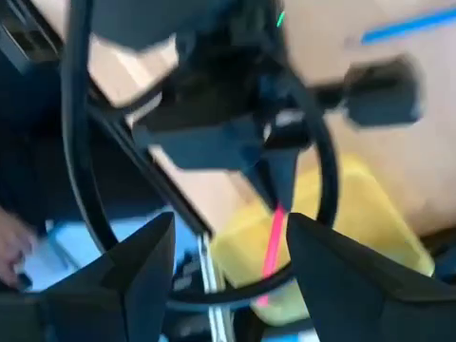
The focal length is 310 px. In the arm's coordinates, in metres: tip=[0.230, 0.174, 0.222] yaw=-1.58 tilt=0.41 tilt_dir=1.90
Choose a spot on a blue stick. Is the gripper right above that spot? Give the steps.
Blue stick: pixel (445, 17)
Going straight down, the gripper lands at: (286, 128)
Error right in the image ~ 0.093 m
Error up in the image ~ 0.059 m
Image right, in the arm's axes = (cos(yaw), sin(yaw)) = (cos(-1.58), sin(-1.58)) = (-0.009, -1.000)
Image up, in the arm's axes = (-sin(yaw), cos(yaw)) = (1.000, -0.009)
Move = error right * image right + error up * image up = 0.093 * (-0.009, -1.000) + 0.059 * (1.000, -0.009) = (0.058, -0.094) m
New position = tip + move = (0.230, 0.174) + (0.058, -0.094) = (0.288, 0.080) m
Length of the move = sqrt(0.058**2 + (-0.094)**2) = 0.110 m
Lined up (within 0.02 m)? 0.110 >= 0.02, so no
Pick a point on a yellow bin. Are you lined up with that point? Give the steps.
Yellow bin: pixel (370, 222)
Going straight down, the gripper lands at: (286, 128)
Error right in the image ~ 0.086 m
Error up in the image ~ -0.141 m
Image right, in the arm's axes = (cos(yaw), sin(yaw)) = (cos(-1.58), sin(-1.58)) = (-0.009, -1.000)
Image up, in the arm's axes = (-sin(yaw), cos(yaw)) = (1.000, -0.009)
Move = error right * image right + error up * image up = 0.086 * (-0.009, -1.000) + (-0.141) * (1.000, -0.009) = (-0.142, -0.085) m
New position = tip + move = (0.230, 0.174) + (-0.142, -0.085) = (0.088, 0.089) m
Length of the move = sqrt((-0.142)**2 + (-0.085)**2) = 0.165 m
Lined up (within 0.02 m)? 0.165 >= 0.02, so no
